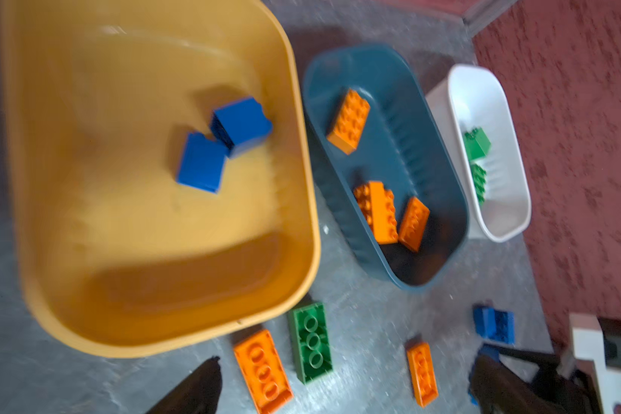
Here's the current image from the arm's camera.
Prompt: When the yellow container at column 157, row 265 is moved to the green lego at column 311, row 346, does it go right or left in the photo?
Response: right

Prompt: Direction check: does moving the orange lego at column 263, row 372 to the yellow container at column 157, row 265 mean going left or right in the image?
Response: left

Prompt: Across the image, toward the green lego at column 311, row 346, which way does the blue lego at column 205, row 153 need to go? Left or right?
Response: right

Prompt: Avoiding the blue lego at column 205, row 153: gripper up or down in frame?
Response: down

Prompt: Looking at the picture, is the yellow container at column 157, row 265 down or up from the green lego at column 311, row 346? Just say which.
Response: up

Prompt: For reaching the orange lego at column 263, row 372, does the blue lego at column 205, row 153 go up or down in the picture?
Response: down

